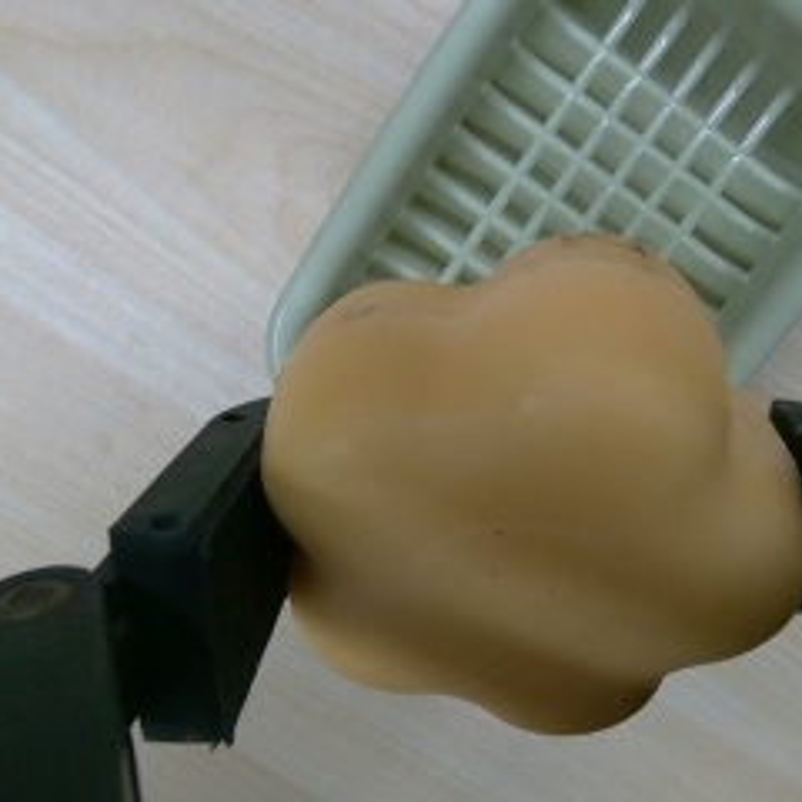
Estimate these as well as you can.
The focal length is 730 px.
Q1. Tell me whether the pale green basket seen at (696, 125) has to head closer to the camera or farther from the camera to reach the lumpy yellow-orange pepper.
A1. Closer

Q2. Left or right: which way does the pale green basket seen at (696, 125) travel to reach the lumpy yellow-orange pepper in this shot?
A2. Left

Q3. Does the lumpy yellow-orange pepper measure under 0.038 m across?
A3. No

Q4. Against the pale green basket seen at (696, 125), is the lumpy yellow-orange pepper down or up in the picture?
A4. Down

